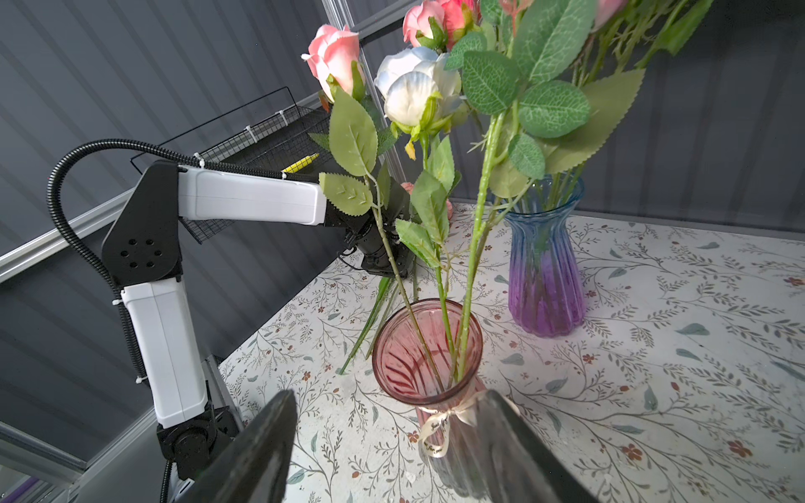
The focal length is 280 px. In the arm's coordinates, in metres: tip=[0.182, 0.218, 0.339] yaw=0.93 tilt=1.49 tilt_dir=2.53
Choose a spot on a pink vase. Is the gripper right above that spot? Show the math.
Pink vase: pixel (392, 362)
Going straight down, the gripper lands: below the image
Error right in the image ≈ -0.041 m
Error up in the image ≈ 0.118 m
Image right, in the arm's axes = (cos(yaw), sin(yaw)) = (cos(0.93), sin(0.93)) = (0.598, 0.802)
Image up, in the arm's axes = (-sin(yaw), cos(yaw)) = (-0.802, 0.598)
Move = error right × image right + error up × image up = -0.041 × (0.598, 0.802) + 0.118 × (-0.802, 0.598) = (-0.119, 0.038) m
New position = tip + move = (0.182, 0.218) + (-0.119, 0.038) = (0.063, 0.256) m
Length of the move = √((-0.119)² + 0.038²) = 0.125 m
Lined up (within 0.02 m)? 0.125 ≥ 0.02, so no
